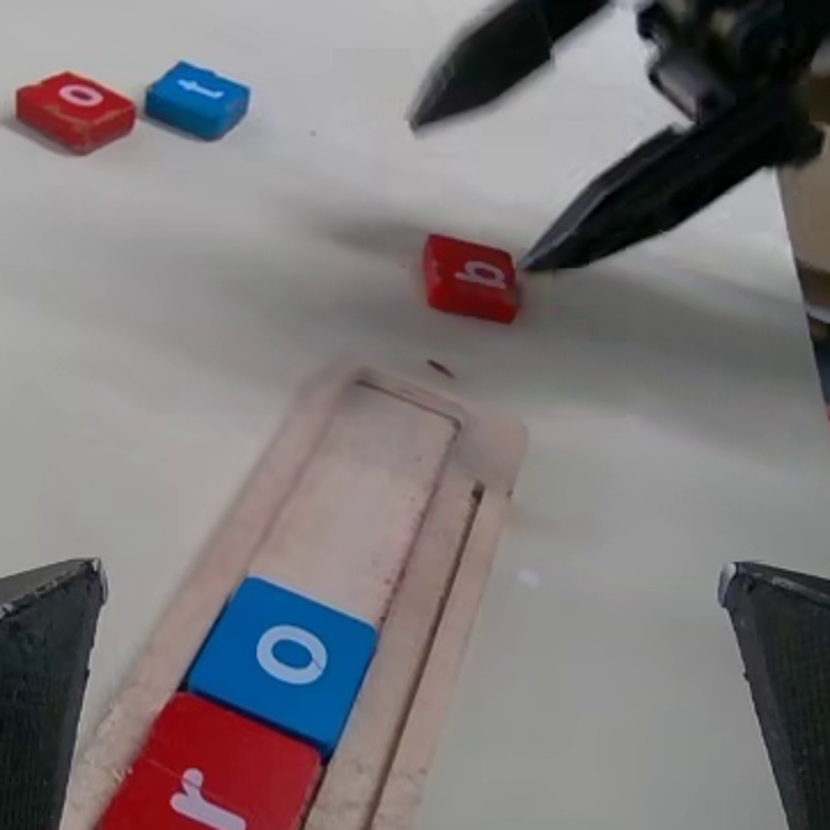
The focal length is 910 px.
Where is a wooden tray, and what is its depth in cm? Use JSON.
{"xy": [370, 507], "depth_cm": 21.9}
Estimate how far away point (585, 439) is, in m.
0.26
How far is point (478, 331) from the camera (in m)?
0.29
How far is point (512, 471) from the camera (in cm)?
23.9
